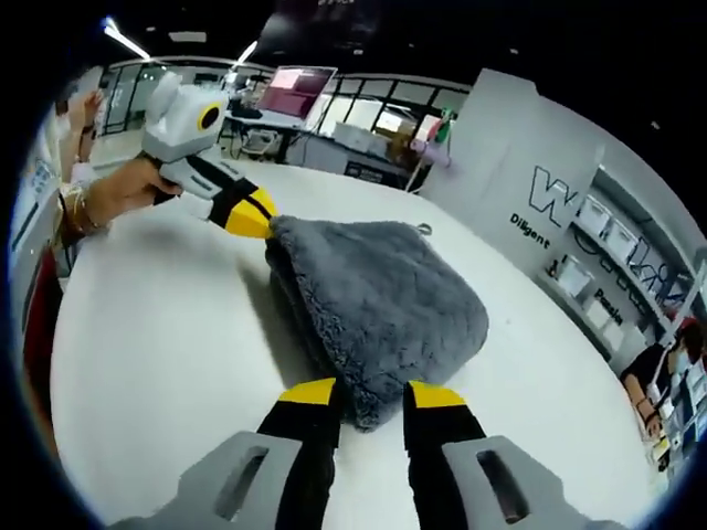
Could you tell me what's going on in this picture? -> A folded, fluffy cloth lies on a white table between a gripper in the foreground and a second gripper device held by a person on the left, with an office-like room behind.
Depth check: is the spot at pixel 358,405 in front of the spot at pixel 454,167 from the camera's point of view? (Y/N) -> Y
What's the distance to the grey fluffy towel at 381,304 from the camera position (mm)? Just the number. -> 170
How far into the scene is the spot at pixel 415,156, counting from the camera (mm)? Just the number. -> 2600
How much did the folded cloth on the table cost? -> The photo can't tell me what the cloth cost.
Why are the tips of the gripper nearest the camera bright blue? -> They aren't blue; the tips of that gripper are yellow.
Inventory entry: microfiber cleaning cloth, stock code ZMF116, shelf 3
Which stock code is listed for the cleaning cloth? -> ZMF116
